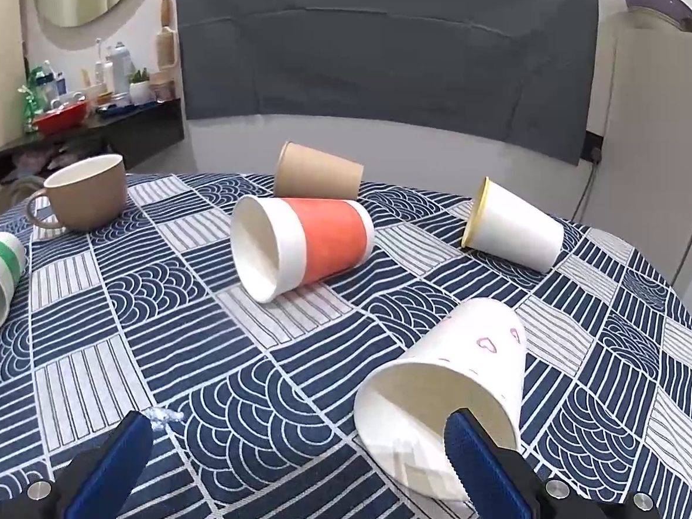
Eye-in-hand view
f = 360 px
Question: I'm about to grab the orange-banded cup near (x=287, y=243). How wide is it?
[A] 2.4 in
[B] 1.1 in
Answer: [A] 2.4 in

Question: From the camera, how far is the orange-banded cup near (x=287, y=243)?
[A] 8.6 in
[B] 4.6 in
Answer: [A] 8.6 in

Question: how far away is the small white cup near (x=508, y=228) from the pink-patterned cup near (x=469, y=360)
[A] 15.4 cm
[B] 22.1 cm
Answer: [B] 22.1 cm

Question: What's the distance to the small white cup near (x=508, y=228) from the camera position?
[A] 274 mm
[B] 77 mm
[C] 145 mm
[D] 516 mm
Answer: [A] 274 mm

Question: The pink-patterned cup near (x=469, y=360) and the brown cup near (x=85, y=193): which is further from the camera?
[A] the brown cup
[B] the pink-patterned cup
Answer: [A] the brown cup

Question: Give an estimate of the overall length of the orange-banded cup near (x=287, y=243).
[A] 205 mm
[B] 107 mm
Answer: [B] 107 mm

